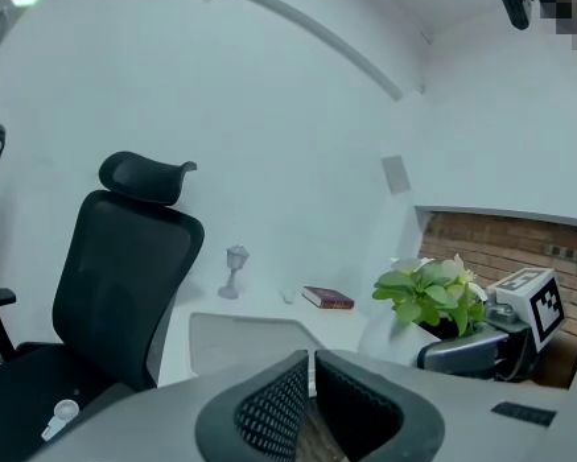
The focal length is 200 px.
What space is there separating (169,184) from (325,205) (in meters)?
0.68

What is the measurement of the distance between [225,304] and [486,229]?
1.22 metres

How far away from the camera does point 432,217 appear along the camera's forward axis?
1.04 meters

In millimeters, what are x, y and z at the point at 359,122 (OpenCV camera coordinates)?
(377, -607, 998)

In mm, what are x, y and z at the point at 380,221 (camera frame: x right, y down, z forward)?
(548, -68, 1115)

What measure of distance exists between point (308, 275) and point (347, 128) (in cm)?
78.9

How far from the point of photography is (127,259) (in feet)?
1.59

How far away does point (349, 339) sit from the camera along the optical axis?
549 mm

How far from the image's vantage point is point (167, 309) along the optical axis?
1.602ft

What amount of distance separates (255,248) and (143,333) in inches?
20.76

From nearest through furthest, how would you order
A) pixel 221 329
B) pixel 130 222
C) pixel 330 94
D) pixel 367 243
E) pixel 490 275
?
pixel 221 329 → pixel 130 222 → pixel 490 275 → pixel 330 94 → pixel 367 243

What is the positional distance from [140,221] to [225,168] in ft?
1.24

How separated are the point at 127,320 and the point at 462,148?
1.57 meters

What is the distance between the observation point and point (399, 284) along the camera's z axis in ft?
0.54

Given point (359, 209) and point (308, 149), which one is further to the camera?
point (359, 209)

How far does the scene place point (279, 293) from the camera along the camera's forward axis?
85.1 centimetres

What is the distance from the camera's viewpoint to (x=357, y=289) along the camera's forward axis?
1.09m

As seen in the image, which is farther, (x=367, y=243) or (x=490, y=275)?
(x=367, y=243)

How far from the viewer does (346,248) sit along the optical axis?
40.76 inches

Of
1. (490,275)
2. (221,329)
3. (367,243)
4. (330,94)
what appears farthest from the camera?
(367,243)

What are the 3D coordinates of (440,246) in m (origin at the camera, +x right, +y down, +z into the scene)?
(0.854, 0.067, 0.942)

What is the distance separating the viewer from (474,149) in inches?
29.79

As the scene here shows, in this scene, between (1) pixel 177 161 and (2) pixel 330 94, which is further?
(2) pixel 330 94
